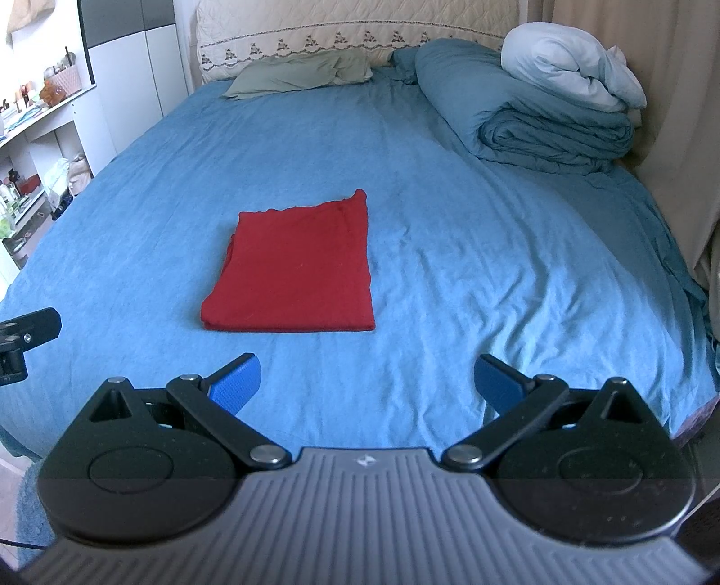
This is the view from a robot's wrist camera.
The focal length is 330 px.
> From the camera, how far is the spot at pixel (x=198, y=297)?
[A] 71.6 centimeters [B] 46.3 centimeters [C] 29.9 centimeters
B
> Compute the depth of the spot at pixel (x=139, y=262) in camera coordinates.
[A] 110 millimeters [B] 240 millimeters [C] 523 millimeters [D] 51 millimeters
C
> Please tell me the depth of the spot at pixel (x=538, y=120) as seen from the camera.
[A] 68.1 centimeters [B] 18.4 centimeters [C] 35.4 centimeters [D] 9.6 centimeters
A
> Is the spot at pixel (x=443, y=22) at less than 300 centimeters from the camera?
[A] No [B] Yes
B
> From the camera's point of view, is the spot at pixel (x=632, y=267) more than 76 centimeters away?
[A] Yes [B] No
B
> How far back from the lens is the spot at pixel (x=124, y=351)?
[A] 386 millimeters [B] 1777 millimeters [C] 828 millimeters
A
